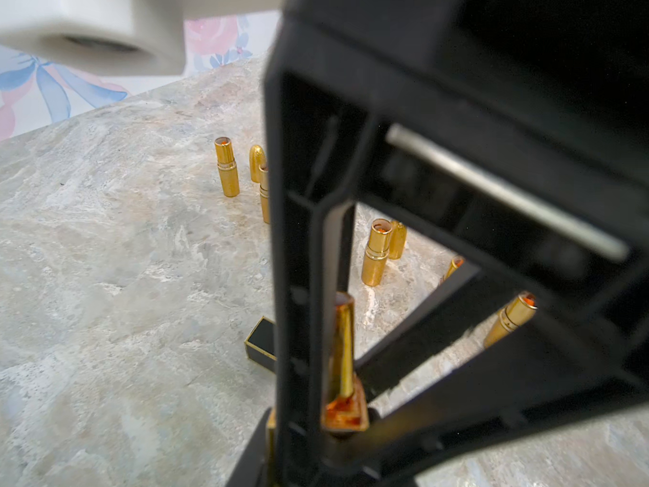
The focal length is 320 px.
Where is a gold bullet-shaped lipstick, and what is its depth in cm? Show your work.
Pixel: (228, 171)
Edge pixels: (220, 137), (233, 196)
Size in pixels = sqrt((233 - 220)^2 + (196 - 137)^2) = 60 px
True size: about 6.1 cm
Distance from the camera = focal length * true size / size in pixels = 320 * 6.1 / 60 = 32.5 cm
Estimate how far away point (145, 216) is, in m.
0.337
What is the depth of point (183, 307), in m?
0.263
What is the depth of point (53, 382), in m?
0.220
